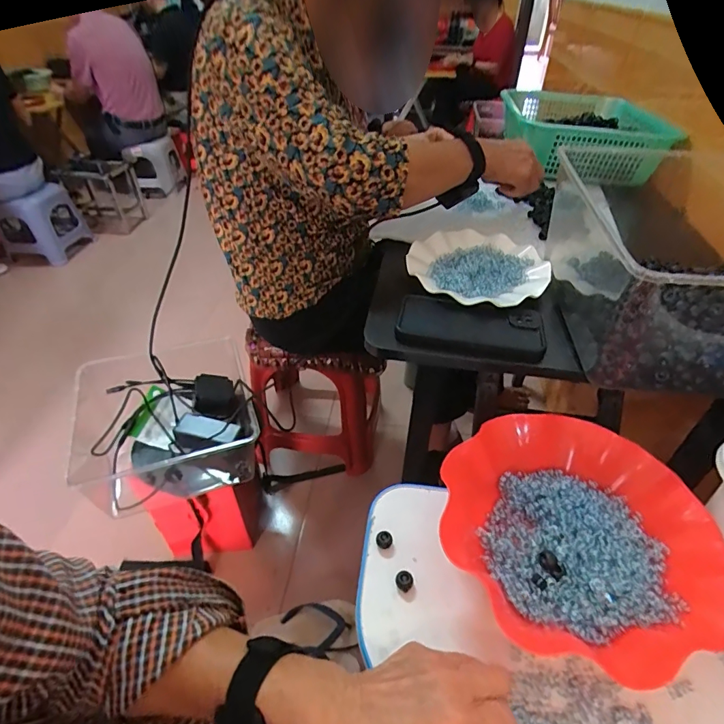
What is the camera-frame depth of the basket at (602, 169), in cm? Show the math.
Edge pixels: (504, 122), (687, 138)
Actual size across the line of sight ≈ 38.5 cm
Size in pixels = √((687 - 504)² + (138 - 122)²) = 184 px
Focal length ≈ 440 px
Depth = focal length × actual size / size in pixels = 440 × 38.5 / 184 = 92.1 cm
